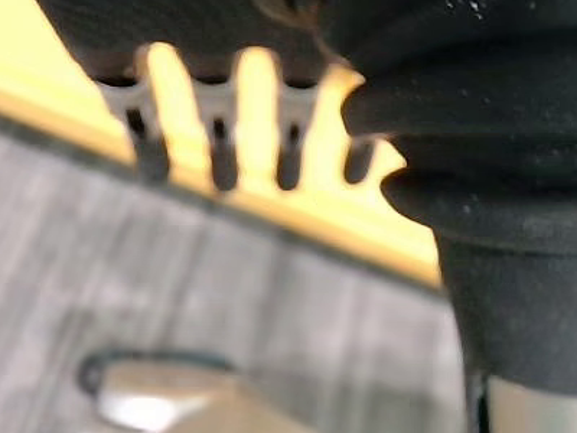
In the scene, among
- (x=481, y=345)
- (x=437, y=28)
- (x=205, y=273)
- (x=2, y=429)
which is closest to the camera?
(x=437, y=28)

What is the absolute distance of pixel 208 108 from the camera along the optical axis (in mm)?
124

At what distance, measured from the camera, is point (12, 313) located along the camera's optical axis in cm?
45.9

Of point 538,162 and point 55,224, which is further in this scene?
point 55,224

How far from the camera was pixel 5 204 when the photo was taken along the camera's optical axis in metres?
0.500

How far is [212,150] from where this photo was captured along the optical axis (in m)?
0.143

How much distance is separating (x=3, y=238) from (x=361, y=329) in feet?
1.556

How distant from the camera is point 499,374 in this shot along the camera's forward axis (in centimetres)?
11.9

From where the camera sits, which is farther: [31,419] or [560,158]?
[31,419]

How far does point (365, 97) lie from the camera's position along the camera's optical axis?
3.51 inches

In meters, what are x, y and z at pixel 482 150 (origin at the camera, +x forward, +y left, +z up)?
(0.084, -0.034, 0.011)

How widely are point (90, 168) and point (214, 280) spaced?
0.712 ft

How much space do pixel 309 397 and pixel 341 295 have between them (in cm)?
14.8

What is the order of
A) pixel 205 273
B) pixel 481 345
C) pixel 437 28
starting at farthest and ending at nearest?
pixel 205 273
pixel 481 345
pixel 437 28

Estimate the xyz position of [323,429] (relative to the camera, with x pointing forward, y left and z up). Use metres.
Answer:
(0.535, -0.046, -0.272)

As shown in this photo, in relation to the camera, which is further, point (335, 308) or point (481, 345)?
point (335, 308)

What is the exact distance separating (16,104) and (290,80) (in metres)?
0.380

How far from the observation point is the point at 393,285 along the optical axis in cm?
64.8

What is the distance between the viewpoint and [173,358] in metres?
0.502

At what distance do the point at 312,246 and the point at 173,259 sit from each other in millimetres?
197

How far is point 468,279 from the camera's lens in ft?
0.346

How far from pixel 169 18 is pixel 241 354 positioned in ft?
1.629

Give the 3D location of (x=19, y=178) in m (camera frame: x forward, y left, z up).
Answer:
(0.517, 0.332, 0.048)
